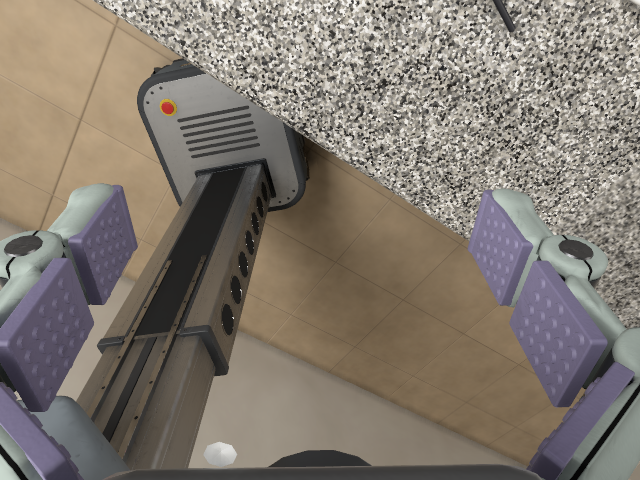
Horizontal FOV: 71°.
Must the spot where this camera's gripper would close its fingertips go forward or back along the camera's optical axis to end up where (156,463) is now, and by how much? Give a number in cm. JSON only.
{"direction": "forward", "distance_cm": 42.9}

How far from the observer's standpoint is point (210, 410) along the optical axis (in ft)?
5.52

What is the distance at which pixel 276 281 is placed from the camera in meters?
1.89

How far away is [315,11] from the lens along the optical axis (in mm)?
660

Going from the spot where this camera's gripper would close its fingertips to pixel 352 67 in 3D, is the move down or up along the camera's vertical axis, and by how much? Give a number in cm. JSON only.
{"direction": "up", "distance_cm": 26.2}

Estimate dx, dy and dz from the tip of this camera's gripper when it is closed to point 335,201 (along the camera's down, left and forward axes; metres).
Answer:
(-0.136, -0.062, 1.532)

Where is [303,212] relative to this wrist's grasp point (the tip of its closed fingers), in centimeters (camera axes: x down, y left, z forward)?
(-9.7, 5.8, 156.2)

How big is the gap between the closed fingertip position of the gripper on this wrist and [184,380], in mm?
612

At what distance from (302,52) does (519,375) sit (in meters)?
2.01

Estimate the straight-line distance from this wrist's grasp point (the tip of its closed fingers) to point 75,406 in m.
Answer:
0.39

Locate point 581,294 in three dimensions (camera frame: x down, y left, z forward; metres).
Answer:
(0.012, -0.057, 0.098)

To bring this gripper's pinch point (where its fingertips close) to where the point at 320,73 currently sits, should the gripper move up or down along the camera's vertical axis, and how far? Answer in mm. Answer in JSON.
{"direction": "up", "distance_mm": 255}

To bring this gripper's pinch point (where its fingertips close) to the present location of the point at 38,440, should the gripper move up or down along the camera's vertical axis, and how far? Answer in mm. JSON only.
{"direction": "down", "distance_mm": 37}

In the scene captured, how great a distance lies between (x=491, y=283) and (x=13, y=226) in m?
2.06

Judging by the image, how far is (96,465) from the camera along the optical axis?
39.2 centimetres

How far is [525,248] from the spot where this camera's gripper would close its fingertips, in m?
0.06

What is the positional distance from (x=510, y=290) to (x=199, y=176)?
1.29 m

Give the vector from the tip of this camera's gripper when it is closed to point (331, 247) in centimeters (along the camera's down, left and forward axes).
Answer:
(3.7, -5.0, 164.7)

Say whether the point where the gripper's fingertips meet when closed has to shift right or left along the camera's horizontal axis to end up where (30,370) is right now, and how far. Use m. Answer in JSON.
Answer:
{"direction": "left", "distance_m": 0.053}

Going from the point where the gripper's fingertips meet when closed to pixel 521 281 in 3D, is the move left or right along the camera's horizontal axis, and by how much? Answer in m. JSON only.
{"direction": "right", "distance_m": 0.058}
